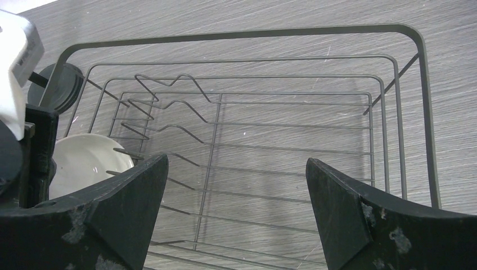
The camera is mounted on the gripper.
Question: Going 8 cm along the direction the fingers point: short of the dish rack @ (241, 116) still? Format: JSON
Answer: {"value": true}

